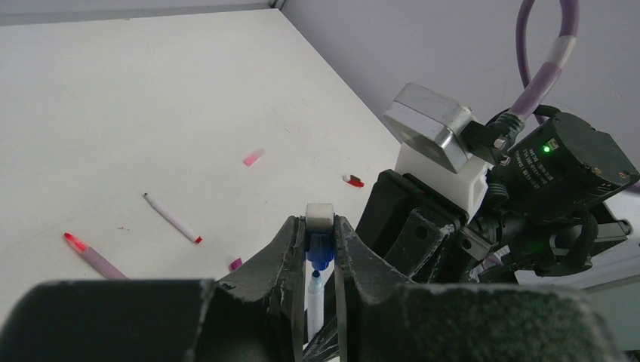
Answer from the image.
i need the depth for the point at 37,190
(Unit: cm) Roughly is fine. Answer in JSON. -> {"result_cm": 33}
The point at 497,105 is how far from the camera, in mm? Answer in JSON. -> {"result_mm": 713}
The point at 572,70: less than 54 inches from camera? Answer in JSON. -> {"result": true}
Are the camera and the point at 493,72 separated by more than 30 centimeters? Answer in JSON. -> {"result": true}
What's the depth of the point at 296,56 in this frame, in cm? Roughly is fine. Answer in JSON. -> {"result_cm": 75}
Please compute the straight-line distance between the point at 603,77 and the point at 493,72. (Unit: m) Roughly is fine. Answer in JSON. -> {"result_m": 0.19}
